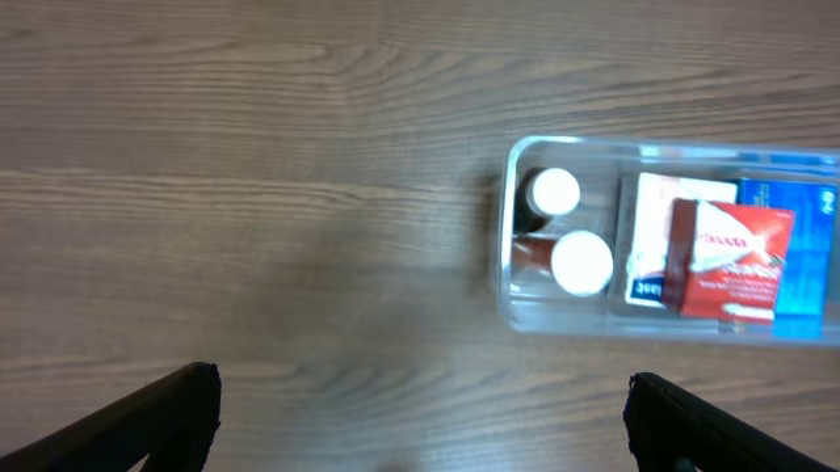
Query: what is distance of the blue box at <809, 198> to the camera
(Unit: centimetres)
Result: 34.9
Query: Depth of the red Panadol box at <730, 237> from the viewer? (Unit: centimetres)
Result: 30.9
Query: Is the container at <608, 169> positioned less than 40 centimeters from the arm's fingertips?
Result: yes
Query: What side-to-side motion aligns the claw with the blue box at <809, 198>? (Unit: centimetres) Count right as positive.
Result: +32.1
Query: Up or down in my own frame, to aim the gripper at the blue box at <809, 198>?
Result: down
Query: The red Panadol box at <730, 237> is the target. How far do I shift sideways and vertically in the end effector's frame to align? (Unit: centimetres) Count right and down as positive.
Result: (+22.6, +6.4)
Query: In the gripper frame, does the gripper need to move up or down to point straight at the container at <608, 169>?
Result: down
